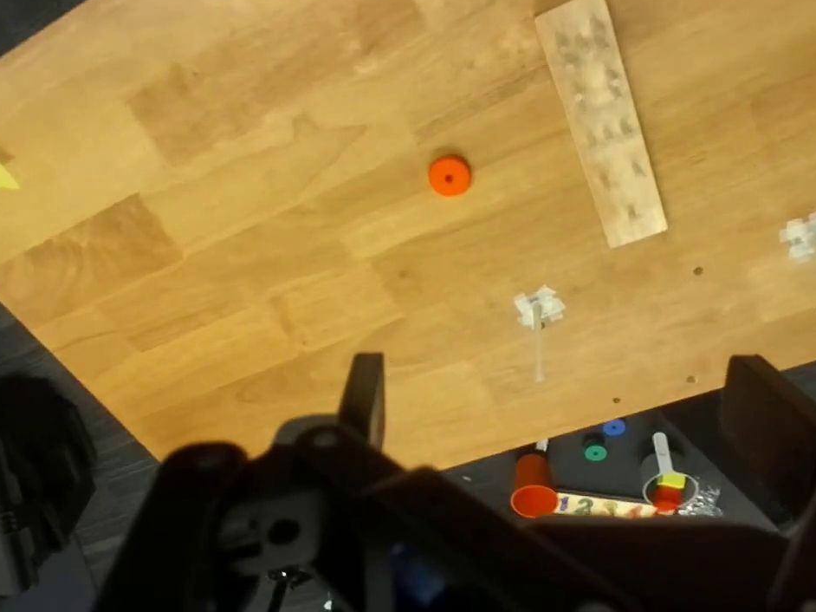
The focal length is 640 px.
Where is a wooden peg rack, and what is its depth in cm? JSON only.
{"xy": [604, 135], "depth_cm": 53.4}
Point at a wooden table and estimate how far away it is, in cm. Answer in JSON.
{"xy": [241, 274], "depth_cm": 65.0}
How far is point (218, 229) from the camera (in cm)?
62.3
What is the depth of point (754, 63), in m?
0.505
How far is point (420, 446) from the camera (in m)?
0.771
